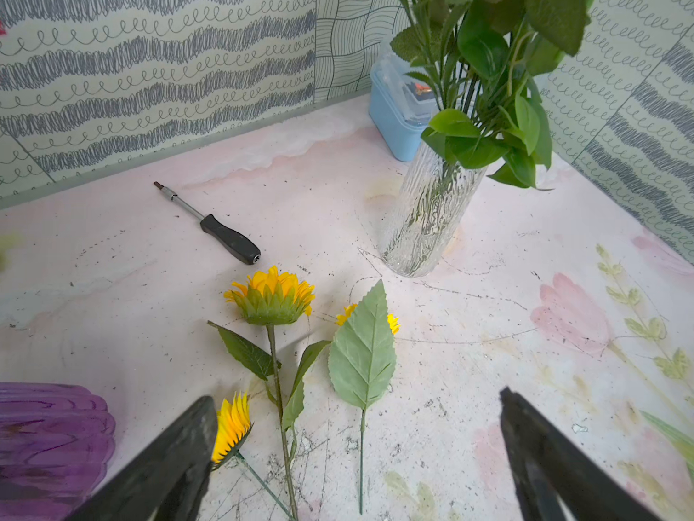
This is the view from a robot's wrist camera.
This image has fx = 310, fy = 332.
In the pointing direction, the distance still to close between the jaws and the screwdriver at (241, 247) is 26.7 cm.
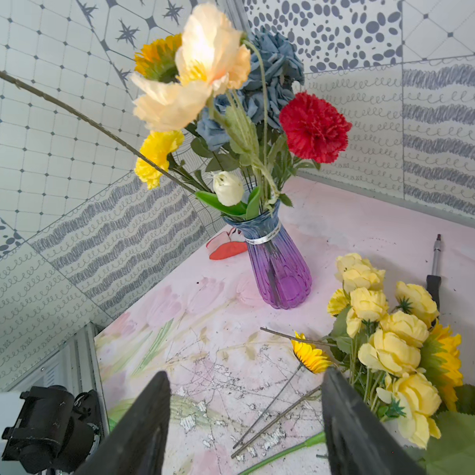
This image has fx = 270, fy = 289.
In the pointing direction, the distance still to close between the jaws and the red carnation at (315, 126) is 20.7 cm.
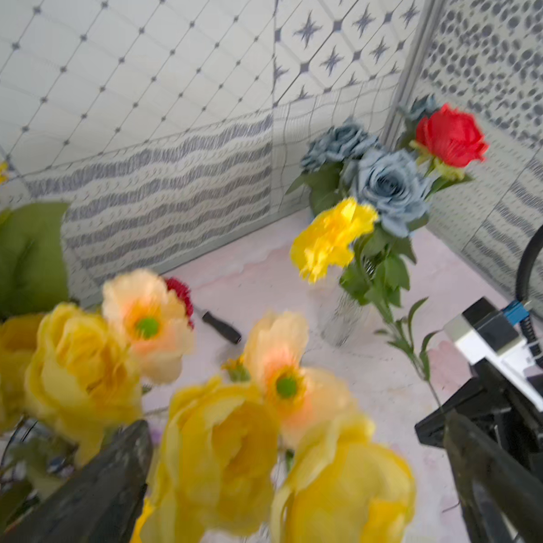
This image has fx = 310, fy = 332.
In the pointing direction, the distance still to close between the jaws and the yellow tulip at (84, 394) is 2.9 cm.
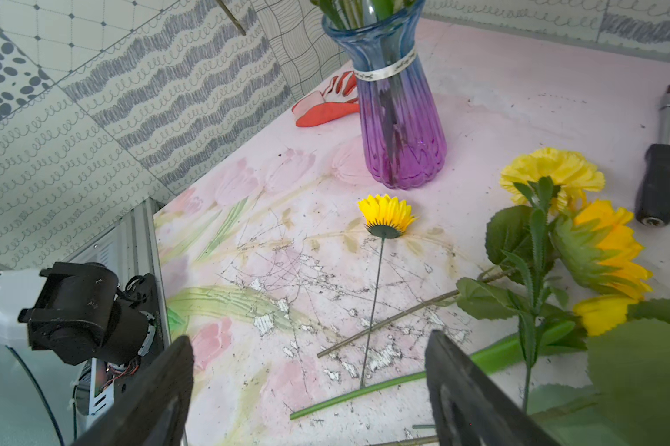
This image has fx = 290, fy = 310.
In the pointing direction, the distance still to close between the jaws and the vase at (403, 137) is 25.7 cm.
